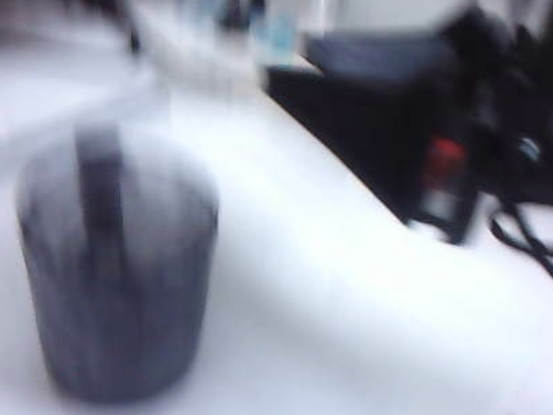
<question>Estimate how far from the lens the black cup @ (118,274) is. Use centimeters. Just the number.</question>
<answer>24.0</answer>
<question>Give me the depth of the spot at pixel (493,362). Use centimeters. Just the number.</question>
<answer>35.8</answer>
<question>Depth reading at the spot at pixel (179,189), in centimeters? Just the number.</question>
<answer>27.8</answer>
<question>How far are the black cup @ (118,274) and the spot at pixel (195,28) from each other, in centimeters? Just the number.</question>
<answer>40.6</answer>
<question>which is deeper the spot at pixel (533,119) or the spot at pixel (423,329)</question>
<answer>spot at pixel (423,329)</answer>
<question>distance from camera to the spot at pixel (518,322), in centimeters? Just the number.</question>
<answer>38.4</answer>
<question>How far does the spot at pixel (25,106) lie from the point of view of this shot, in centimeters? Just the number.</question>
<answer>45.0</answer>
<question>Determine whether the spot at pixel (195,28) is positioned at a distance of less than 40 cm from the camera. True or false?</question>
<answer>False.</answer>
